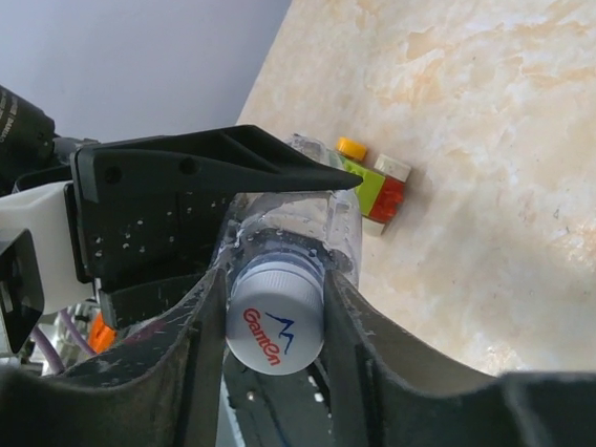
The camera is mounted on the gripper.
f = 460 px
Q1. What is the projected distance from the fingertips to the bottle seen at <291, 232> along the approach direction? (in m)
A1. Along the tool axis, the bottle seen at <291, 232> sits beyond the tool tip by 0.023 m.

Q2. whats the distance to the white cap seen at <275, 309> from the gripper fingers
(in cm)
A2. The Euclidean distance from the gripper fingertips to the white cap seen at <275, 309> is 1.5 cm.

